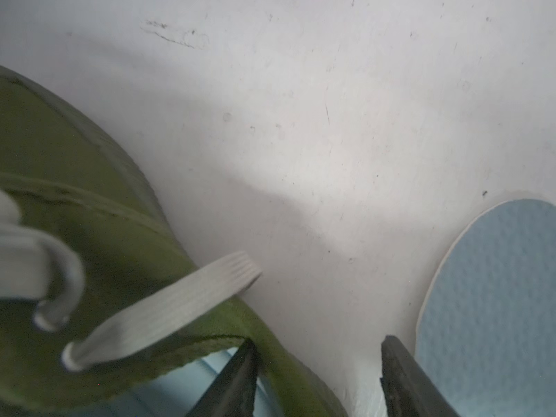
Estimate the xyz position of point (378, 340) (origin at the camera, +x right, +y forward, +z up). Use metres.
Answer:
(0.051, 0.111, -0.062)

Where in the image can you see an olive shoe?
(64, 180)

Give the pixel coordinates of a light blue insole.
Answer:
[179,390]

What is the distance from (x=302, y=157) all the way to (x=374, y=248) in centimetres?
5.8

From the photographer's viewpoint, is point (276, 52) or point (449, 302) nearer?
point (449, 302)

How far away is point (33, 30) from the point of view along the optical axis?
14.7cm

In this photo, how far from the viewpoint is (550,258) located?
0.102 m

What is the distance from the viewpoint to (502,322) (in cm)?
10.2

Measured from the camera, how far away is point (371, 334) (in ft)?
0.368

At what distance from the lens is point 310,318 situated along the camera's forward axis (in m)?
0.117

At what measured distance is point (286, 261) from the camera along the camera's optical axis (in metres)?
0.120

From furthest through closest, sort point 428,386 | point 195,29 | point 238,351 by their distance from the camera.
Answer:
1. point 195,29
2. point 238,351
3. point 428,386

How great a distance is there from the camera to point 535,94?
11.3 cm

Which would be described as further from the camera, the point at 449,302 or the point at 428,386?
the point at 449,302

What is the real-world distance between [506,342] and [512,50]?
0.141 metres

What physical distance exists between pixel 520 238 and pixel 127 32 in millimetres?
231

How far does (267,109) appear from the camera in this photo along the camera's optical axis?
0.420 ft

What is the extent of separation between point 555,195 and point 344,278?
0.113 m

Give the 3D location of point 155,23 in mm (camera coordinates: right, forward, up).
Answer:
(-68, 139, 97)
